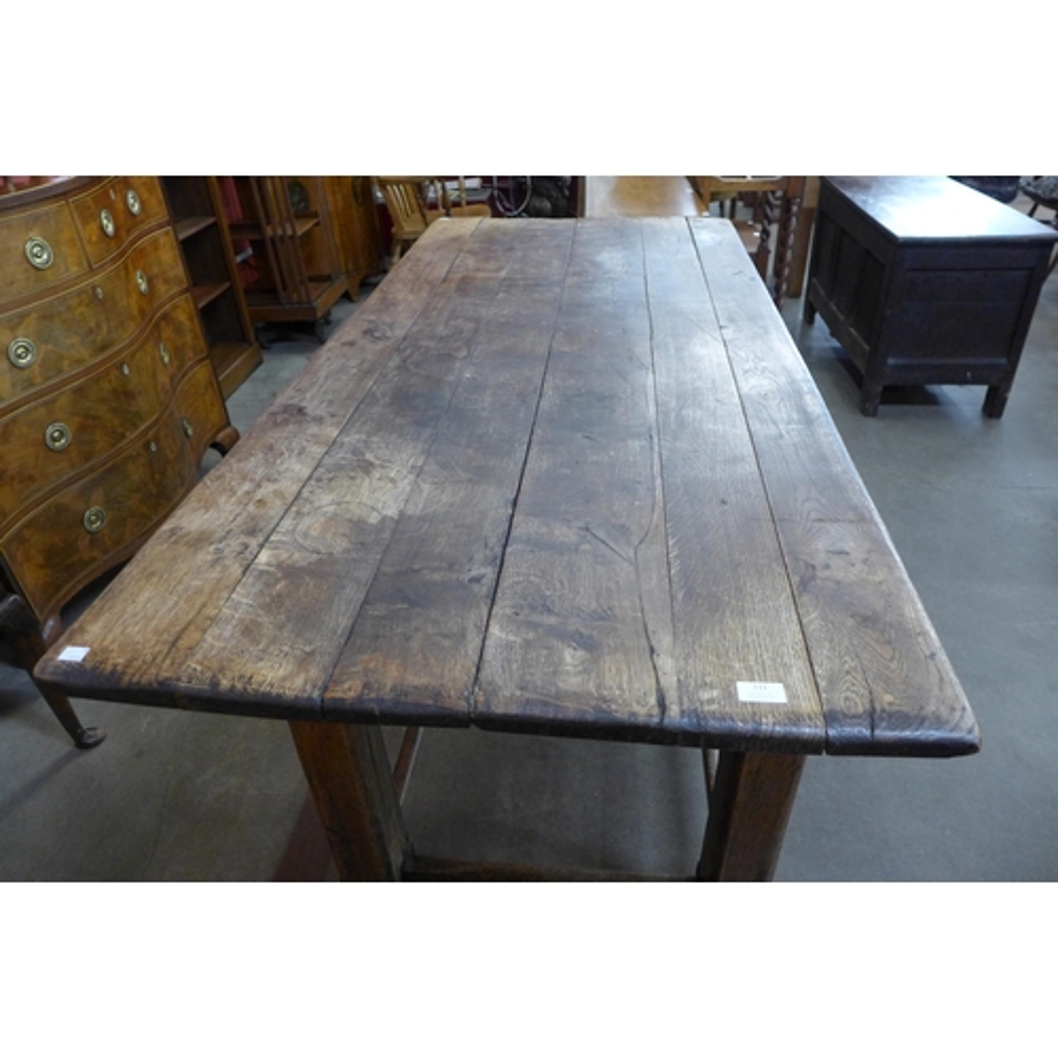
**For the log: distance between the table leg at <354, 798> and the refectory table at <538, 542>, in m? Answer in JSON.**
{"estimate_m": 0.40}

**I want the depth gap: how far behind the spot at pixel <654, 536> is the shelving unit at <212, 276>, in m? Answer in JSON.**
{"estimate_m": 1.53}

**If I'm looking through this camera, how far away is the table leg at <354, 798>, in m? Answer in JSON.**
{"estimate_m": 1.26}

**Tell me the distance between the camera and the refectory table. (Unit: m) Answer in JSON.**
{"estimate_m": 1.18}

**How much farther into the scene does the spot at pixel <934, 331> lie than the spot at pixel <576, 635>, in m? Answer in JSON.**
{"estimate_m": 1.34}

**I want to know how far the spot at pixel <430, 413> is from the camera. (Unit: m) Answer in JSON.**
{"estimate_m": 1.41}

